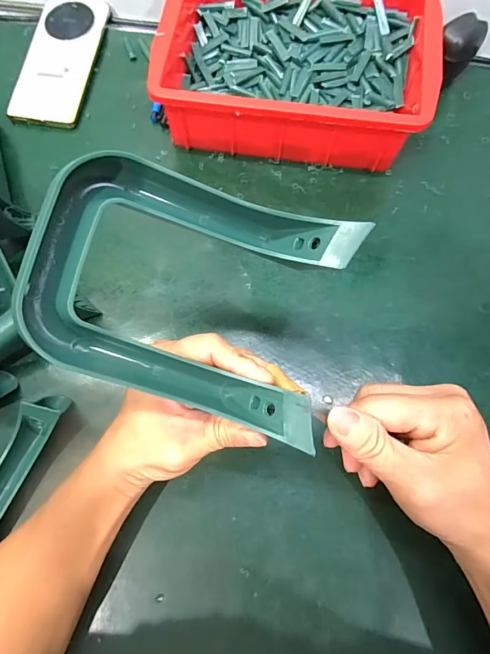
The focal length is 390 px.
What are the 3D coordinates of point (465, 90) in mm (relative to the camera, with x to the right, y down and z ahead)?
(233, -251, 416)

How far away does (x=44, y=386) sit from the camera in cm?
32.9

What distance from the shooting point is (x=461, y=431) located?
8.05 inches

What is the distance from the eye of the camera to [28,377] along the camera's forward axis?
331 mm

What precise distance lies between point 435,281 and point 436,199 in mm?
85

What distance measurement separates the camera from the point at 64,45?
1.359 feet

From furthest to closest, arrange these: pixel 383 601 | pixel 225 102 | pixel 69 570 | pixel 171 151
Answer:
1. pixel 171 151
2. pixel 225 102
3. pixel 383 601
4. pixel 69 570

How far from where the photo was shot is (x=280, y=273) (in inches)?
14.11

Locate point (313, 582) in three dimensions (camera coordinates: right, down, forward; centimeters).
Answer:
(4.9, 18.5, 28.7)

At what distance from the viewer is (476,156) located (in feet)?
1.292

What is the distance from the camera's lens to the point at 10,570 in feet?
0.765

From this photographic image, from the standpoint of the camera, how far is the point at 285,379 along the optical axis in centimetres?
23.3

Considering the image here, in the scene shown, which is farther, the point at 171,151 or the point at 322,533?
the point at 171,151

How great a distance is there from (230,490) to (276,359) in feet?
0.367

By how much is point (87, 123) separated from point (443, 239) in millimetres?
382

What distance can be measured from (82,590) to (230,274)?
0.854ft

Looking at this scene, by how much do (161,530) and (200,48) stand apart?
46.0cm

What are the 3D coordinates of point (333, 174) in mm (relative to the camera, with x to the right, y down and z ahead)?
(88, -152, 388)

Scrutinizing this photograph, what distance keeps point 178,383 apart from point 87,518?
0.107 metres

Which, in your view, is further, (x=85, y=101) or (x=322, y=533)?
(x=85, y=101)

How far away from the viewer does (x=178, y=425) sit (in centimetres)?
22.9

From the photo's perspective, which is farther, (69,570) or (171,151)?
(171,151)

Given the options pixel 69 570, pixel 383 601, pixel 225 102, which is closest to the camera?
pixel 69 570
